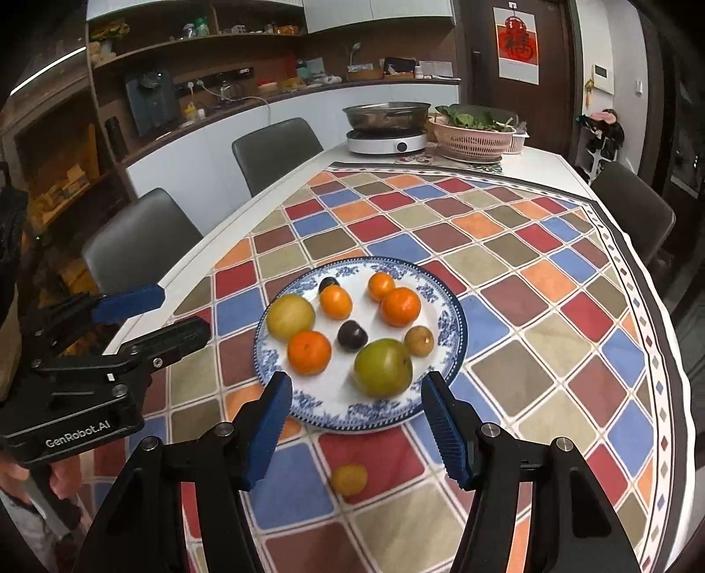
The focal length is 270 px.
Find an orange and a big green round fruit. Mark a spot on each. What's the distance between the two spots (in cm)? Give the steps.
Orange: at (307, 349), depth ≈ 23.2 cm
Big green round fruit: at (383, 369), depth ≈ 20.0 cm
Offset across the image ≈ 6.4 cm
Depth offset = 23.2 - 20.0 = 3.2 cm
Distance = sqrt(offset across the image^2 + depth offset^2) = sqrt(6.4^2 + 3.2^2) = 7.2 cm
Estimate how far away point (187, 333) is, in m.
0.118
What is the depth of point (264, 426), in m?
0.083
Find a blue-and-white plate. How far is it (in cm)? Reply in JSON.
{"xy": [326, 399], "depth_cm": 22.5}
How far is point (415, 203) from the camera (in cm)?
46.5
